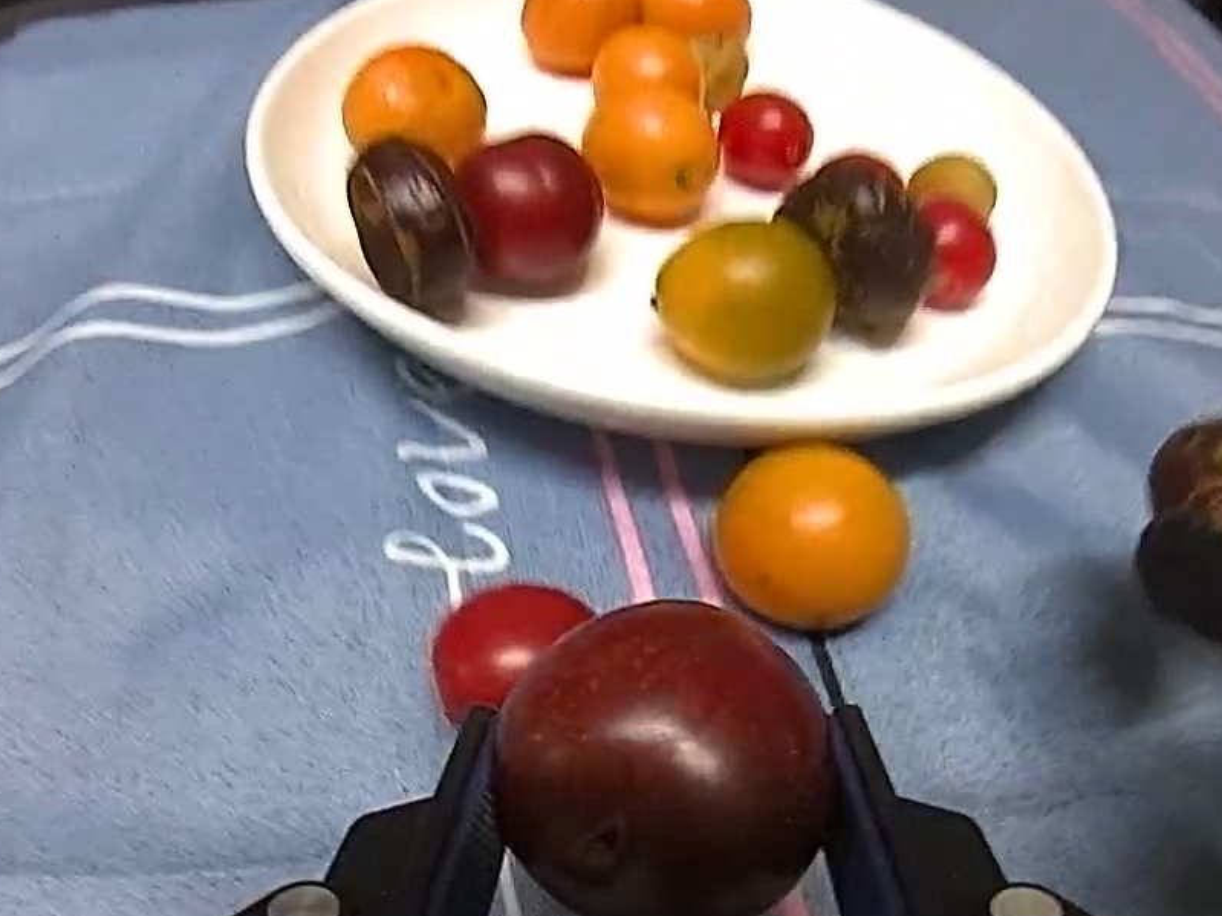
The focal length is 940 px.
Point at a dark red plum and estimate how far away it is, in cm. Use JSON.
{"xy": [664, 769], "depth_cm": 9.7}
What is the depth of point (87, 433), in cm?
19.8
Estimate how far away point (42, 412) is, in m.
0.200
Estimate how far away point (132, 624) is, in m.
0.174
